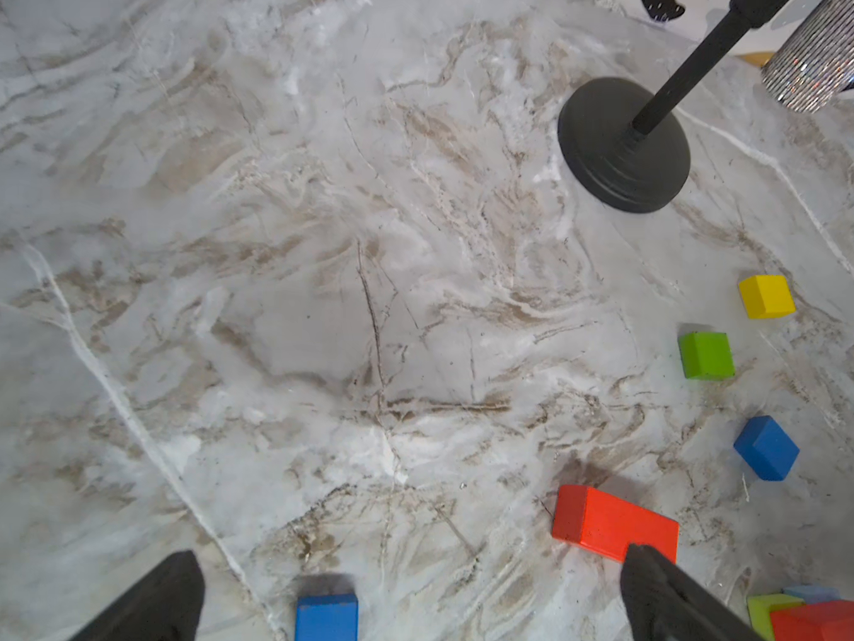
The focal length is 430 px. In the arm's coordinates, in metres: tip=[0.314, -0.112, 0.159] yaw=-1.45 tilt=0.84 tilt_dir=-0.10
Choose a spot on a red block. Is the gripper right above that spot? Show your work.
Red block: at (597, 522)
Where the gripper would land: (343, 535)
Gap right in the image ≈ 0.134 m
Gap up in the image ≈ 0.006 m
Image right, in the arm's axes = (cos(yaw), sin(yaw)) = (cos(-1.45), sin(-1.45)) = (0.121, -0.993)
Image up, in the arm's axes = (-sin(yaw), cos(yaw)) = (0.993, 0.121)
Move = gap right · image right + gap up · image up = 0.134 · (0.121, -0.993) + 0.006 · (0.993, 0.121) = (0.022, -0.132) m
Target = tip + move = (0.314, -0.112) + (0.022, -0.132) = (0.336, -0.244) m
Length of the move = √(0.022² + (-0.132)²) = 0.134 m
Lined up (within 0.02 m)? 0.134 ≥ 0.02, so no
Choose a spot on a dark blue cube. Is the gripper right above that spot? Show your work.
Dark blue cube: at (765, 445)
Where the gripper would land: (343, 535)
Gap right in the image ≈ 0.282 m
Gap up in the image ≈ 0.048 m
Image right, in the arm's axes = (cos(yaw), sin(yaw)) = (cos(-1.45), sin(-1.45)) = (0.121, -0.993)
Image up, in the arm's axes = (-sin(yaw), cos(yaw)) = (0.993, 0.121)
Move = gap right · image right + gap up · image up = 0.282 · (0.121, -0.993) + 0.048 · (0.993, 0.121) = (0.082, -0.274) m
Target = tip + move = (0.314, -0.112) + (0.082, -0.274) = (0.396, -0.386) m
Length of the move = √(0.082² + (-0.274)²) = 0.286 m
Lined up (within 0.02 m)? 0.286 ≥ 0.02, so no
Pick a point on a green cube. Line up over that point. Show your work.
Green cube: at (706, 356)
Where the gripper would land: (343, 535)
Gap right in the image ≈ 0.245 m
Gap up in the image ≈ 0.105 m
Image right, in the arm's axes = (cos(yaw), sin(yaw)) = (cos(-1.45), sin(-1.45)) = (0.121, -0.993)
Image up, in the arm's axes = (-sin(yaw), cos(yaw)) = (0.993, 0.121)
Move = gap right · image right + gap up · image up = 0.245 · (0.121, -0.993) + 0.105 · (0.993, 0.121) = (0.134, -0.231) m
Target = tip + move = (0.314, -0.112) + (0.134, -0.231) = (0.448, -0.343) m
Length of the move = √(0.134² + (-0.231)²) = 0.267 m
Lined up before the move (within 0.02 m)? 0.267 ≥ 0.02, so no
